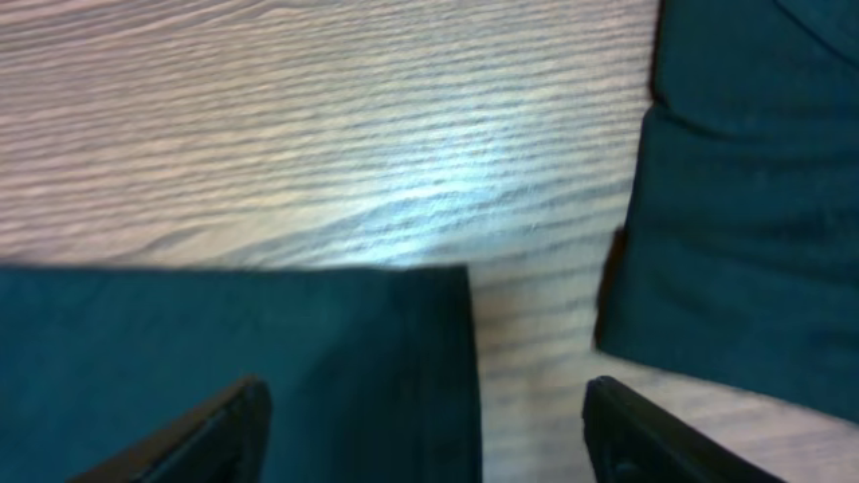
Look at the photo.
Straight-line distance, gripper fingertips to the black cloth at (129, 341)? (Unit: inches) Around 5.2 inches to the black cloth at (129, 341).
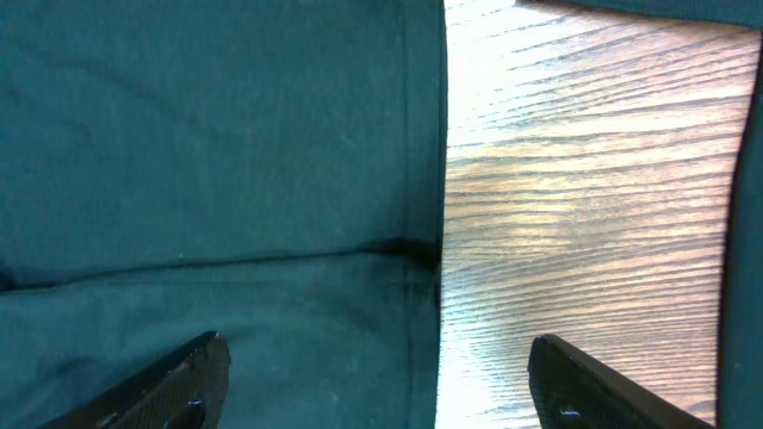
Straight-line distance, gripper fingertips to the black cloth at (223, 125)? (Unit: inches) Around 7.1 inches to the black cloth at (223, 125).
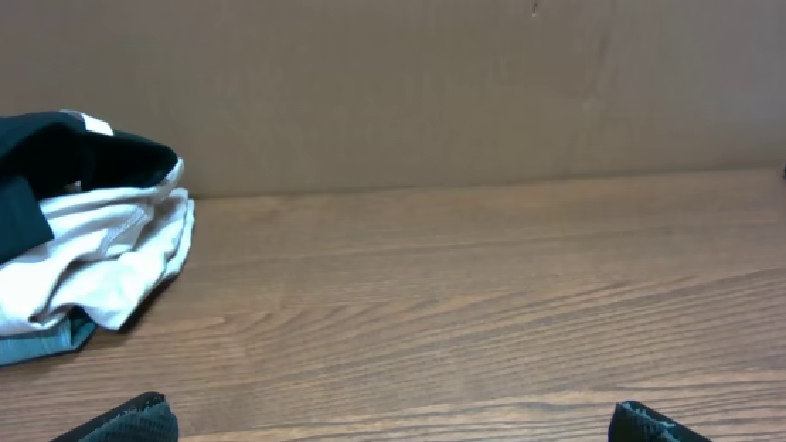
Straight-line distance, gripper fingertips to the black cloth at (12, 157)? (Unit: inches) Around 14.6 inches to the black cloth at (12, 157).
